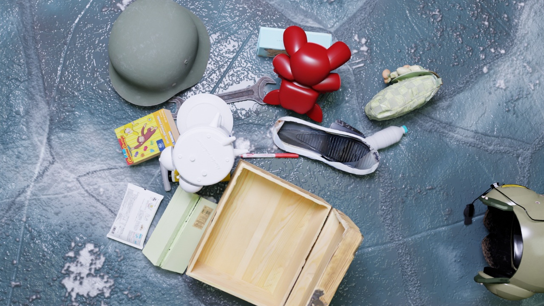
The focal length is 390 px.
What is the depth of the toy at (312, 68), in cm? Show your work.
Edge pixels: (342, 41), (314, 121)
Physical span across the view ~ 19.1 cm
Apparent span = sqrt((342 - 314)**2 + (121 - 41)**2) = 85 px
Depth = focal length * physical span / apparent span = 390 * 19.1 / 85 = 87.6 cm
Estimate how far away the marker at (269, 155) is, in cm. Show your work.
Edge pixels: (240, 155), (298, 155)
Physical span across the view ~ 14.5 cm
Apparent span = 298 - 240 = 58 px
Depth = focal length * physical span / apparent span = 390 * 14.5 / 58 = 97.5 cm
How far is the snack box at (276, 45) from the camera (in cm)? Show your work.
Edge pixels: (258, 37), (331, 45)
Physical span across the view ~ 17.9 cm
Apparent span = sqrt((331 - 258)**2 + (45 - 37)**2) = 73 px
Depth = focal length * physical span / apparent span = 390 * 17.9 / 73 = 95.6 cm
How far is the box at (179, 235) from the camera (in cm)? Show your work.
Edge pixels: (196, 193), (160, 267)
Physical span across the view ~ 19.5 cm
Apparent span = sqrt((196 - 160)**2 + (267 - 193)**2) = 82 px
Depth = focal length * physical span / apparent span = 390 * 19.5 / 82 = 92.7 cm
